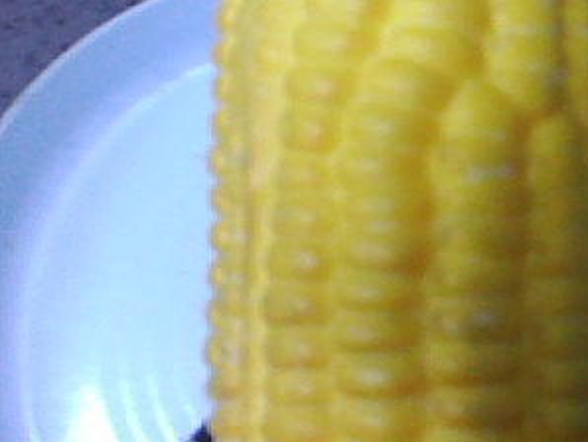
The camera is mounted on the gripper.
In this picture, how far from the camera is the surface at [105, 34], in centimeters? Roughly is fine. 26 cm
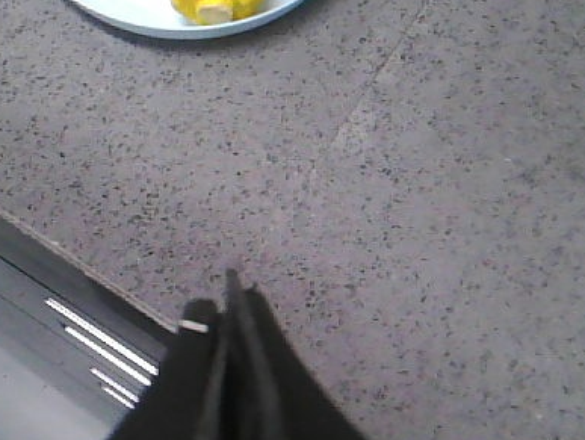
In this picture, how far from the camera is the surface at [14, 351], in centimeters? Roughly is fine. 120 cm
